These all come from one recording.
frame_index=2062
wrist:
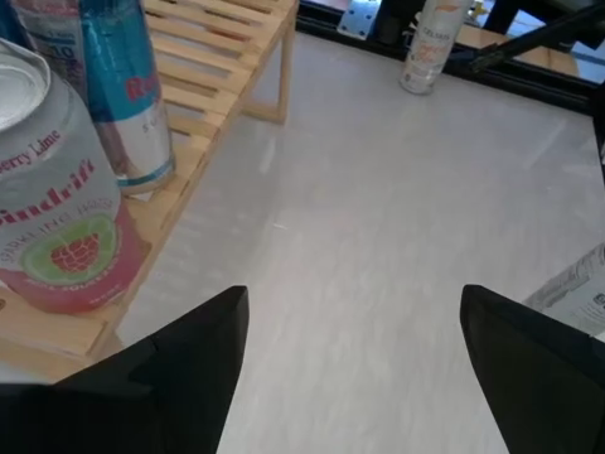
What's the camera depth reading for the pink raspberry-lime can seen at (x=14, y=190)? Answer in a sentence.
The pink raspberry-lime can seen at (x=14, y=190) is at a depth of 13.4 cm.
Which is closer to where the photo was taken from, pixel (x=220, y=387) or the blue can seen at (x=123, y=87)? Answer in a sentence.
In this photo, of pixel (x=220, y=387) and the blue can seen at (x=123, y=87), the one closer to the camera is pixel (x=220, y=387).
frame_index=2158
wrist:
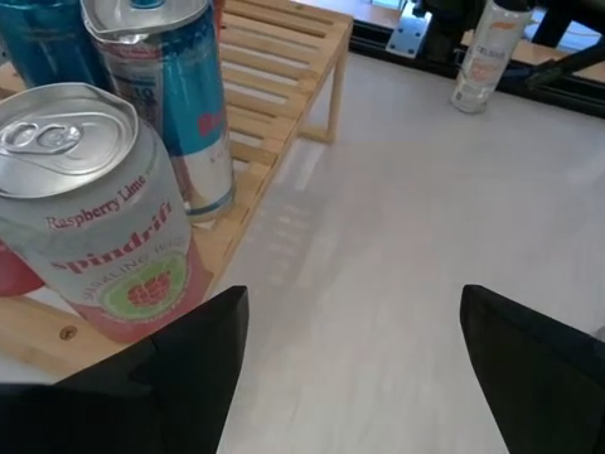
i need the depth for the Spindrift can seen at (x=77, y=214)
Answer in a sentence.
From the lens, the Spindrift can seen at (x=77, y=214) is about 12.8 cm away.
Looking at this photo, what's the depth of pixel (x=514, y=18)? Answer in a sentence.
Pixel (x=514, y=18) sits 49.2 cm from the camera.
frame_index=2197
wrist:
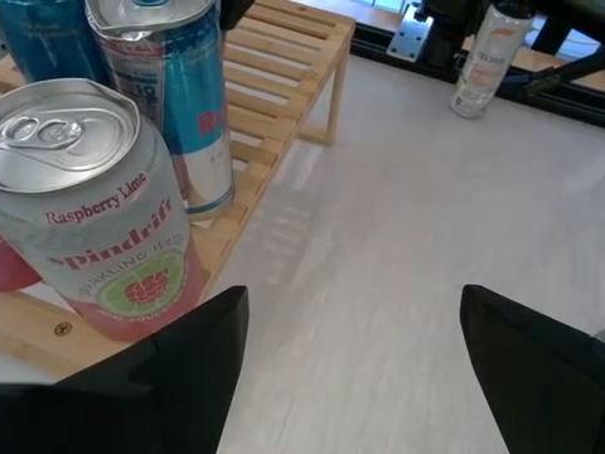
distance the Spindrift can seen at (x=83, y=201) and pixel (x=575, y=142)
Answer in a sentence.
Measured in 3D, the distance from the Spindrift can seen at (x=83, y=201) to pixel (x=575, y=142) is 68.3 cm.
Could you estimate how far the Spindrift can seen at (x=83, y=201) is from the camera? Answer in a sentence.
The picture puts the Spindrift can seen at (x=83, y=201) at a depth of 12.8 cm.
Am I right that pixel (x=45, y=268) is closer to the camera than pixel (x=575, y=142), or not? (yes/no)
Yes
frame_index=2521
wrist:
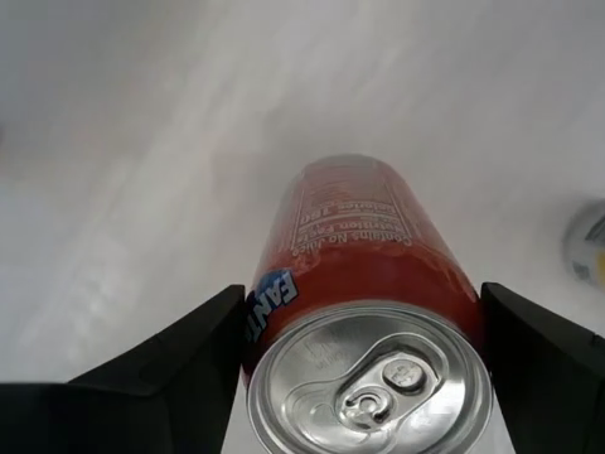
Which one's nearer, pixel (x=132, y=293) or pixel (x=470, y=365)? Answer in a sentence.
Between pixel (x=132, y=293) and pixel (x=470, y=365), the one more in the foreground is pixel (x=470, y=365).
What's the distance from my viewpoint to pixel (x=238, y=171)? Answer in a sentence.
Seen from the camera, pixel (x=238, y=171) lies at a depth of 23.9 cm.
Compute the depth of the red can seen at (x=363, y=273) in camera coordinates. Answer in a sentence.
The estimated depth of the red can seen at (x=363, y=273) from the camera is 8.0 cm.
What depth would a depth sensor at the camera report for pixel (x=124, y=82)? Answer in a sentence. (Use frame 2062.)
The picture puts pixel (x=124, y=82) at a depth of 19.7 cm.
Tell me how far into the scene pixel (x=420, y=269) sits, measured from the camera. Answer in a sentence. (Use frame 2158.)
The camera's distance to pixel (x=420, y=269) comes out to 45.1 cm.
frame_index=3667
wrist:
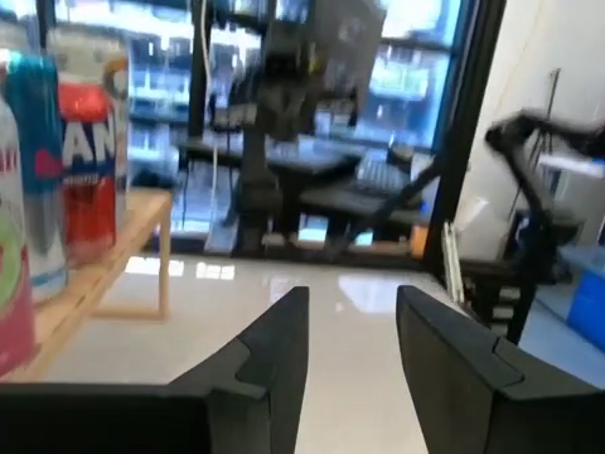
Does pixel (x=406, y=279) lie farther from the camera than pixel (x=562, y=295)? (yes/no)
No
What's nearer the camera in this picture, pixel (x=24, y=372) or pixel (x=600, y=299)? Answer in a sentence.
Between pixel (x=24, y=372) and pixel (x=600, y=299), the one that comes first in depth is pixel (x=24, y=372).
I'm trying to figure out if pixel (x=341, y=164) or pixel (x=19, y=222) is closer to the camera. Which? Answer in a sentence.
Pixel (x=341, y=164) and pixel (x=19, y=222) differ in depth, and the closer of them is pixel (x=19, y=222).
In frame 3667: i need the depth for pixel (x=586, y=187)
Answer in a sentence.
The picture puts pixel (x=586, y=187) at a depth of 281.2 cm.
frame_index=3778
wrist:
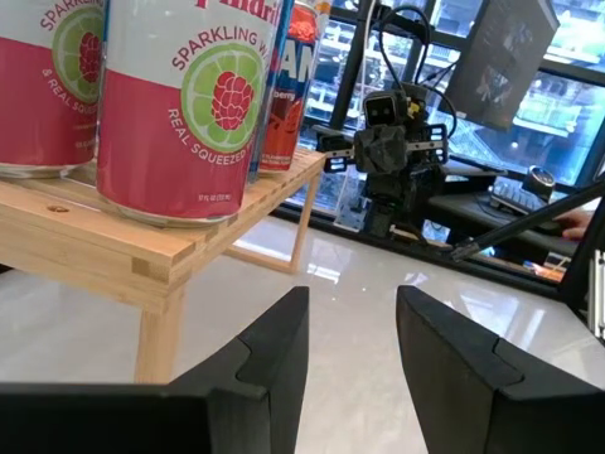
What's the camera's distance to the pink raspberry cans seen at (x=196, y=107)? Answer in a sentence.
The camera is separated from the pink raspberry cans seen at (x=196, y=107) by 15.3 cm.
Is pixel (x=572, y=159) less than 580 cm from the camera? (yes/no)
Yes
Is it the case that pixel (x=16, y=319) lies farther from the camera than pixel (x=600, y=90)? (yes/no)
No
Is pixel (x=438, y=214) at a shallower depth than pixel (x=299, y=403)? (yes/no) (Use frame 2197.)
No
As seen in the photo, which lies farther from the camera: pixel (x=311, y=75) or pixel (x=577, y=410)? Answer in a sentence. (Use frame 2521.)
Looking at pixel (x=311, y=75) and pixel (x=577, y=410), the one further back is pixel (x=311, y=75).
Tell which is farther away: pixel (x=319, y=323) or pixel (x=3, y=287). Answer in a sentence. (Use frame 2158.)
Comparing how far pixel (x=319, y=323) and pixel (x=3, y=287) are from the camera, the farther is pixel (x=319, y=323).
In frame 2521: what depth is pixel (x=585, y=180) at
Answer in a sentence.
Relative to the camera, pixel (x=585, y=180) sits at a depth of 25.0 cm.
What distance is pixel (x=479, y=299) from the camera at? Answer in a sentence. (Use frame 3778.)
Pixel (x=479, y=299) lies at roughly 63.7 cm from the camera.
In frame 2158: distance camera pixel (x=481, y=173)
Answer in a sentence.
Pixel (x=481, y=173) appears at a camera distance of 53.9 cm.
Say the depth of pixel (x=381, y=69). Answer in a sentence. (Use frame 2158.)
The range from the camera to pixel (x=381, y=69) is 65.7 cm.
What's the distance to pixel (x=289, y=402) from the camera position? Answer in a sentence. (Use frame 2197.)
Judging by eye, pixel (x=289, y=402) is 36.6 cm from the camera.
